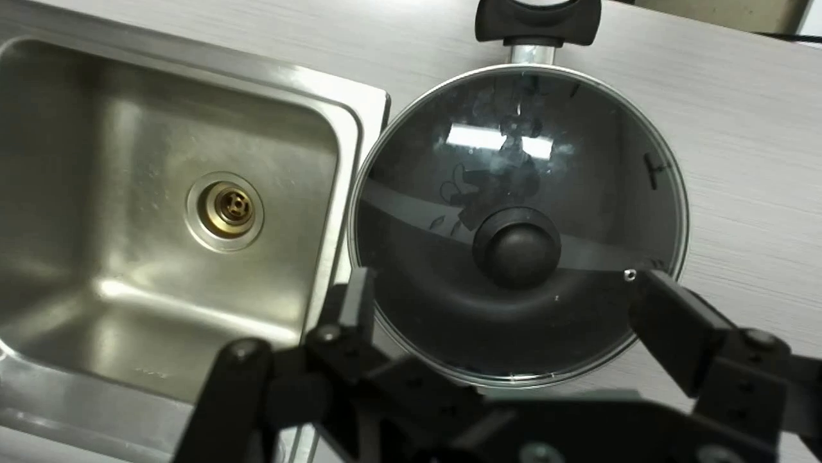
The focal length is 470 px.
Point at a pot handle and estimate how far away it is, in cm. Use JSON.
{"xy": [537, 26], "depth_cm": 31.6}
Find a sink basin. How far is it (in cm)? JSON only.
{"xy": [128, 213], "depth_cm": 71.8}
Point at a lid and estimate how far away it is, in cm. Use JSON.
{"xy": [437, 308], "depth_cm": 39.1}
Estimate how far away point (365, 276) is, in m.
0.149
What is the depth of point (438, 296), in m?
0.390
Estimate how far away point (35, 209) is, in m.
0.614
